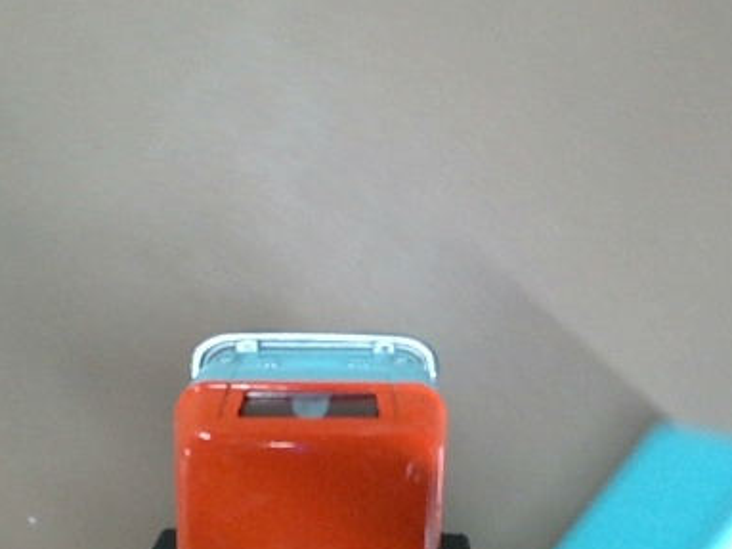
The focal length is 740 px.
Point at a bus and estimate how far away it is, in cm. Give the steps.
Location: (310, 435)
Opposite edges: (178, 547), (438, 547)
Size in the image = 438 - 178 = 260 px
Real size ~ 4.2 cm
Depth = focal length * real size / size in the image = 740 * 4.2 / 260 = 12.0 cm
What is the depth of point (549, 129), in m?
0.325
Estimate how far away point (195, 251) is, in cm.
31.4
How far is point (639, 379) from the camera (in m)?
0.332
